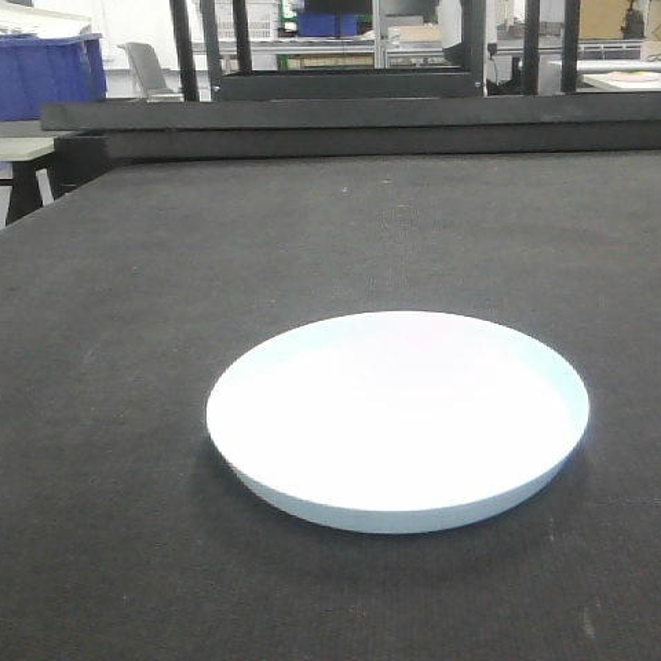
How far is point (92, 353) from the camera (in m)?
0.432
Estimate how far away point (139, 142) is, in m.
1.028
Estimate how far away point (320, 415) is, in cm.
34.8
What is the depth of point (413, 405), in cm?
35.3
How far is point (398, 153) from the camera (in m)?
1.008
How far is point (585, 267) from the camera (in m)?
0.559
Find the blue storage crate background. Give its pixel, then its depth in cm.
(11, 76), 155.4 cm
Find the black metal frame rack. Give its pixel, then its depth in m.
(245, 84), 1.731 m
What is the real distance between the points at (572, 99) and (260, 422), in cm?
79.6
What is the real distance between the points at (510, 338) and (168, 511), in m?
0.205
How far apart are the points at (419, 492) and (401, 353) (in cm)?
13.7
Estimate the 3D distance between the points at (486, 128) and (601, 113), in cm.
16.6
